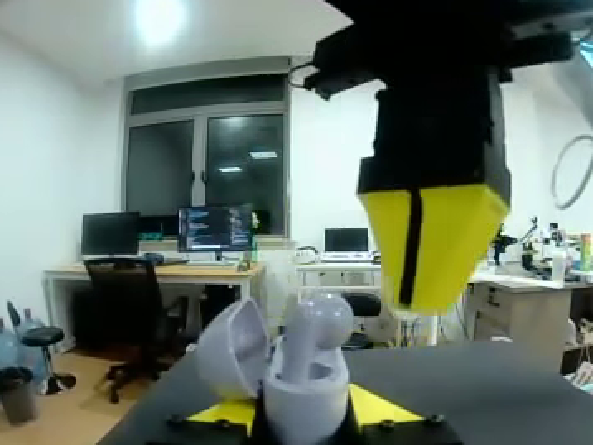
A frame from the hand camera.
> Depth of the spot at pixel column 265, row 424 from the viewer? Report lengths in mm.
In this image, the depth of the spot at pixel column 265, row 424 is roughly 83 millimetres.
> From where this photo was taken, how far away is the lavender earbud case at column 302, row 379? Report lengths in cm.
The camera is separated from the lavender earbud case at column 302, row 379 by 7.8 centimetres.
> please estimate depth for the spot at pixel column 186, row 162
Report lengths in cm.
From the lens, the spot at pixel column 186, row 162 is about 300.8 centimetres away.
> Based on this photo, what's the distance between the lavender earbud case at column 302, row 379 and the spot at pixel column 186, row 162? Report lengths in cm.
The spot at pixel column 186, row 162 lies at a distance from the lavender earbud case at column 302, row 379 of about 314.8 centimetres.
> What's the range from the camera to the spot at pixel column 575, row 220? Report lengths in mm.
The camera is separated from the spot at pixel column 575, row 220 by 2441 millimetres.
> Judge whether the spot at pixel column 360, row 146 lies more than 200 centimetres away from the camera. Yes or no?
Yes.
